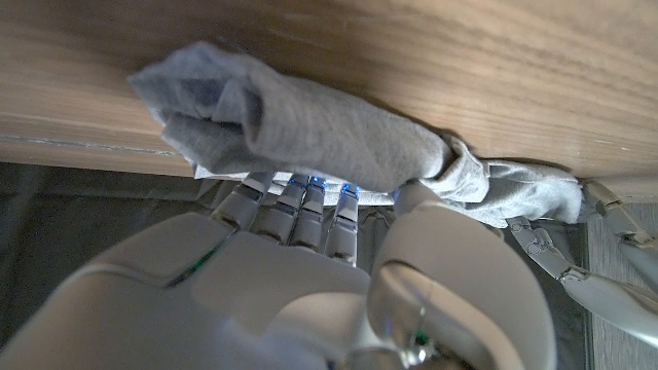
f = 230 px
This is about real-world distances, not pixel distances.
the spot at pixel (559,344) to the spot at pixel (370,230) straight line	29.5 in.
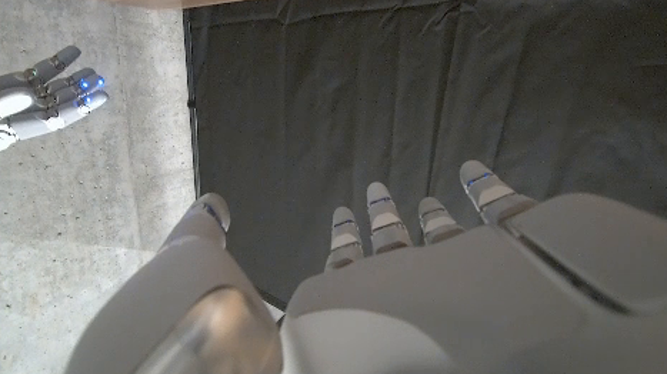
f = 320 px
the spot at pixel (62,103) to the spot at pixel (240,250) straight line	30.3 in.
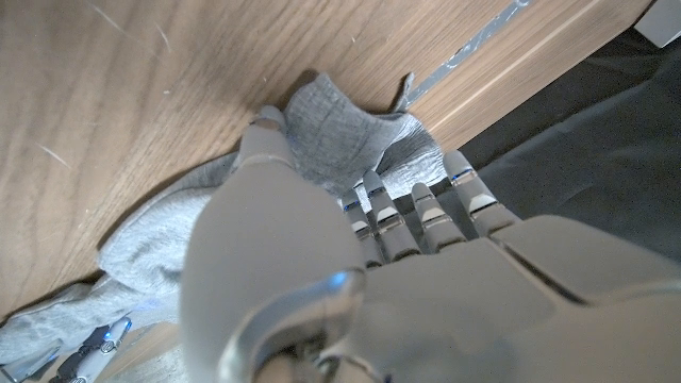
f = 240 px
the spot at pixel (133,254) to the spot at pixel (542,82) straight line	20.2 in.
